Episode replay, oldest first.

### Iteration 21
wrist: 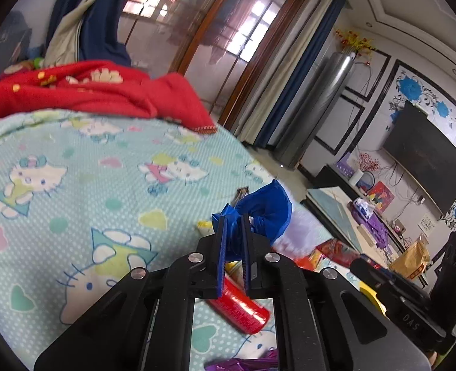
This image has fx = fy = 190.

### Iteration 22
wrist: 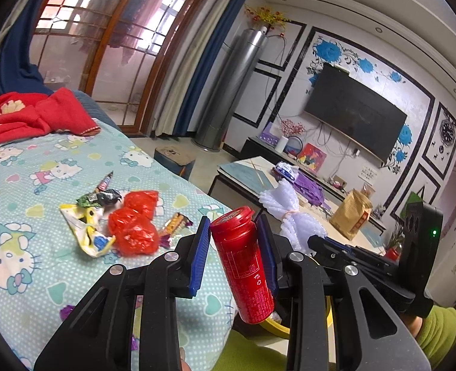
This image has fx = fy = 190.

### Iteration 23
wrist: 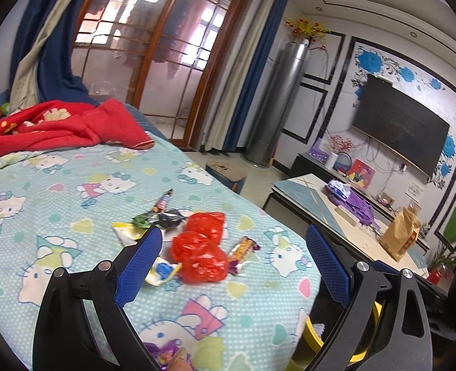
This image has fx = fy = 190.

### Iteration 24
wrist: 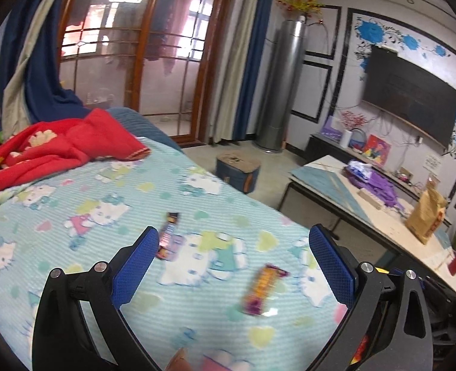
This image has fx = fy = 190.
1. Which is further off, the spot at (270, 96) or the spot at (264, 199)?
spot at (270, 96)
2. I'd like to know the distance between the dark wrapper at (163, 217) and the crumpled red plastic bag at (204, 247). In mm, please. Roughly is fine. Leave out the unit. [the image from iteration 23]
74
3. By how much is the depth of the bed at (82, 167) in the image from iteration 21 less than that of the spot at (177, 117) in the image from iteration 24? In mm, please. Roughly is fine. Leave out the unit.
1723
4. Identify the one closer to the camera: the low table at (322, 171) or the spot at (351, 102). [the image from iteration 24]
low table at (322, 171)
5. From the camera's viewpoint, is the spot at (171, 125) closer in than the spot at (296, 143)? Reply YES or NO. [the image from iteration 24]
YES.
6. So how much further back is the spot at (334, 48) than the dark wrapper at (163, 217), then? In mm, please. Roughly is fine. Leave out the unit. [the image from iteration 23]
1477
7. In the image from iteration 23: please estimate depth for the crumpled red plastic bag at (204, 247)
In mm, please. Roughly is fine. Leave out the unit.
211
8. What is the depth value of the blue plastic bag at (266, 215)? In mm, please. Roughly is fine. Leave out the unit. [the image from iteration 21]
129
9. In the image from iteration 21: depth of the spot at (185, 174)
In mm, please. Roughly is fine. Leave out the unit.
302
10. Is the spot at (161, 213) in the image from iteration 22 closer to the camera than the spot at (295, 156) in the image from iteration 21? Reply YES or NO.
YES.
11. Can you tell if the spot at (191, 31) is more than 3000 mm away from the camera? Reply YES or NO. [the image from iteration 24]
NO.
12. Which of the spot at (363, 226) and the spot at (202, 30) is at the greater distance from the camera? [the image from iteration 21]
spot at (202, 30)
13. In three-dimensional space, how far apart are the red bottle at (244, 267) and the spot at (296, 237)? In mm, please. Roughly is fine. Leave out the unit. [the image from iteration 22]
119
